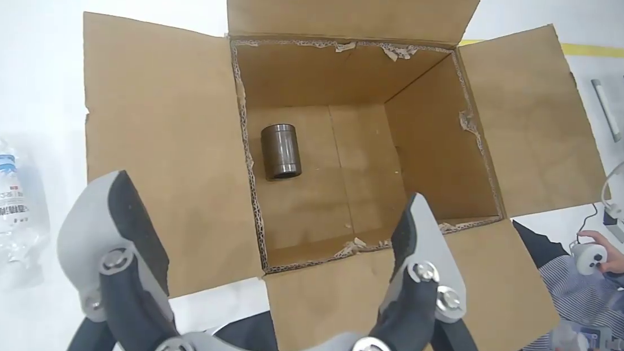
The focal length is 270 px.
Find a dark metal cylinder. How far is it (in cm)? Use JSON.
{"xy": [278, 142], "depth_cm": 37.1}
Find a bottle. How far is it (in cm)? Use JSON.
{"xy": [3, 235], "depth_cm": 27.2}
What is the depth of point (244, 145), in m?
0.248
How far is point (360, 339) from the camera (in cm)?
6.3
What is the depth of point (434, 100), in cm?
38.7
